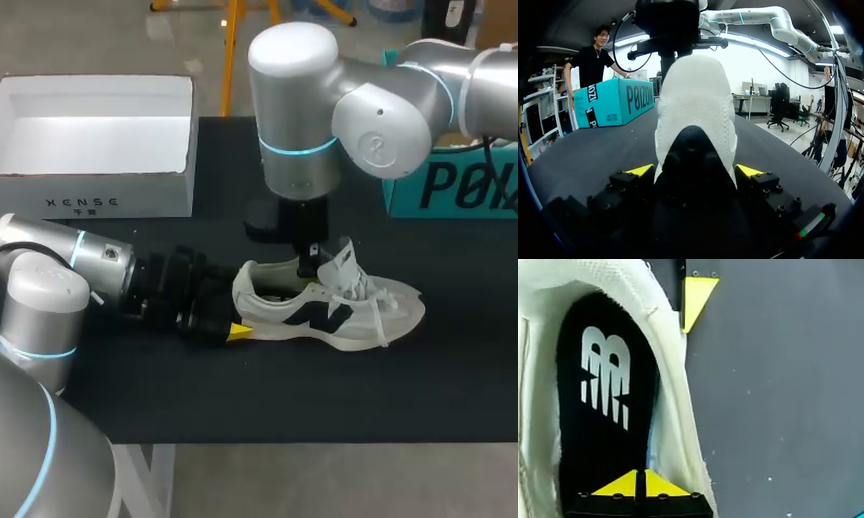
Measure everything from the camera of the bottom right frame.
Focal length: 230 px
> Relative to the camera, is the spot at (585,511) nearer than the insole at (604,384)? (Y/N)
Y
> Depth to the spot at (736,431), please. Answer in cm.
Approximately 17.9 cm
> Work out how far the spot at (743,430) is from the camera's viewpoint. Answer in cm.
Approximately 18.0 cm
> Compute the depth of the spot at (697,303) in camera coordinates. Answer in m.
Approximately 0.134 m
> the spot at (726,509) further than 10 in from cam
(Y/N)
N
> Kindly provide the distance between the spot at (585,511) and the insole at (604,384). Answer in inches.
Approximately 3.0 in
